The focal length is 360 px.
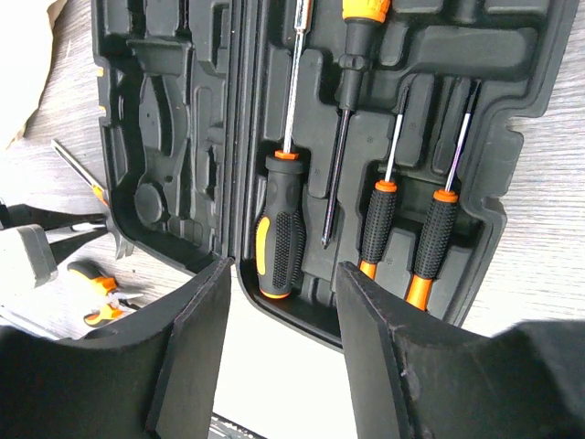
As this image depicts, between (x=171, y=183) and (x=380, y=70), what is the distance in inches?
6.97

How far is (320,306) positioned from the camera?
0.241 m

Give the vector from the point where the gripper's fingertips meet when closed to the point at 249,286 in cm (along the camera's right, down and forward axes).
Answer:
(-2.4, 2.6, 10.0)

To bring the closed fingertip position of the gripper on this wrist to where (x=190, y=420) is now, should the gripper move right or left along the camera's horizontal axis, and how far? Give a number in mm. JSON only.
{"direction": "left", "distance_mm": 22}

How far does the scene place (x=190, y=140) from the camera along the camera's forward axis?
0.907ft

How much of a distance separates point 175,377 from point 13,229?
0.216 m

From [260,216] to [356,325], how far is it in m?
0.142

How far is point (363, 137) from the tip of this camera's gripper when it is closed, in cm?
8.3

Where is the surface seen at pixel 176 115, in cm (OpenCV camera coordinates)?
(-8.6, -8.4, 27.9)

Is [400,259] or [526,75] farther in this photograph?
[400,259]

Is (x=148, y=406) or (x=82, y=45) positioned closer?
(x=148, y=406)

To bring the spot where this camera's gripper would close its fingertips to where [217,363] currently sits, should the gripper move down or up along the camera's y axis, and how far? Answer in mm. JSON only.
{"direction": "down", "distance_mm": 29}

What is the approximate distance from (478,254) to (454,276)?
18mm

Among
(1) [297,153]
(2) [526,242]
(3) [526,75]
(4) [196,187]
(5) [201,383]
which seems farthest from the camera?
(4) [196,187]

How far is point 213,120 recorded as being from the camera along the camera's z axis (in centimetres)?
26.0

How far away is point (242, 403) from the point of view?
0.341 metres

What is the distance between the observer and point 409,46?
0.580 ft

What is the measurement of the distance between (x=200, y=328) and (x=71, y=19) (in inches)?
14.85

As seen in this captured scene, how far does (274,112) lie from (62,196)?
353mm

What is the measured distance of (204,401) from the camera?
102mm

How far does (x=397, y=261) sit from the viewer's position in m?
0.190

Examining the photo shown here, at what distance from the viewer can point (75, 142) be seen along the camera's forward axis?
39.1 centimetres

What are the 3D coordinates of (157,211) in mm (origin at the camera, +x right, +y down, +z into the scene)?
(-111, -10, 307)

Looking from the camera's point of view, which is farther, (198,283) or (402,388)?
(198,283)

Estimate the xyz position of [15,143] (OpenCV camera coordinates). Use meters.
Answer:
(-0.363, -0.107, 0.475)

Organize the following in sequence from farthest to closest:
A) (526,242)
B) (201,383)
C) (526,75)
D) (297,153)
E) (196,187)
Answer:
1. (196,187)
2. (297,153)
3. (526,242)
4. (526,75)
5. (201,383)

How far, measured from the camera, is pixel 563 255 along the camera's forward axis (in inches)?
6.76
